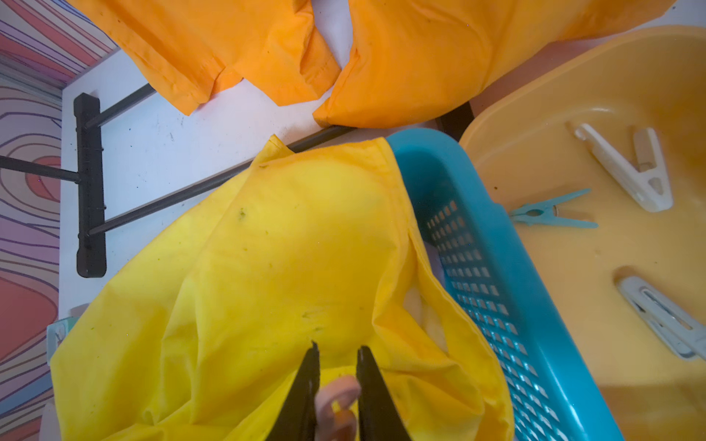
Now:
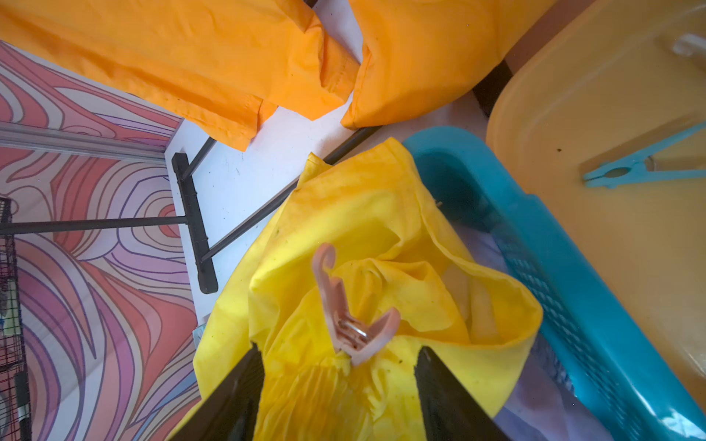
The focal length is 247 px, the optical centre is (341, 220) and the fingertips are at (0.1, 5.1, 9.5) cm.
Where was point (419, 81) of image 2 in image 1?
[402, 93]
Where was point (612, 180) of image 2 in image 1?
[530, 218]
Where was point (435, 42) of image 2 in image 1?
[427, 60]
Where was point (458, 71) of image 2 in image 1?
[441, 92]
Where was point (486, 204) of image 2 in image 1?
[452, 211]
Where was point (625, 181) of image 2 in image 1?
[538, 220]
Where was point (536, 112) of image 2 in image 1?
[485, 151]
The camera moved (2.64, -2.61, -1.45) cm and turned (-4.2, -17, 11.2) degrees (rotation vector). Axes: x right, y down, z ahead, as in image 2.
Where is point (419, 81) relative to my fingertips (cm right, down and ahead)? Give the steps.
In image 1: (402, 93)
Lens distortion: small
Corrected for the turn = (402, 93) rotated by (4.2, 17, -11.2) degrees = (459, 33)
Parallax in y = 33 - 81 = -48 px
Pixels from centre = 33 - 220 = -187 px
Depth = (focal length × move down - pixels from centre × move ahead) / parallax = (247 × (-2.61) - (-187) × (-1.45)) / (-48) = (-644.67 - 271.15) / (-48) = -915.82 / (-48) = 19.1 cm
Right of the camera ≈ 6.0 cm
Down from the camera ≈ -10.1 cm
From the fingertips = (right, down, depth) - fingertips = (6.0, -10.1, 19.1) - (0.1, 5.1, 9.5) = (5.9, -15.2, 9.6) cm
Would closing now pinch that exact spot? no
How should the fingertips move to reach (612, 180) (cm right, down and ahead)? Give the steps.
In image 1: (530, 218)
Lens distortion: small
Corrected for the turn = (530, 218) rotated by (4.2, 17, -11.2) degrees = (681, 136)
Parallax in x = 681 - 612 = 69 px
Pixels from centre = 681 - 341 = 340 px
Depth = (focal length × move right - pixels from centre × move ahead) / parallax = (247 × 2.64 - 340 × (-1.45)) / 69 = (652.08 - (-493)) / 69 = 1145.08 / 69 = 16.6 cm
Right of the camera ≈ 18.3 cm
Down from the camera ≈ -2.5 cm
From the fingertips = (right, down, depth) - fingertips = (18.3, -2.5, 16.6) - (0.1, 5.1, 9.5) = (18.2, -7.6, 7.1) cm
Would closing now pinch that exact spot? no
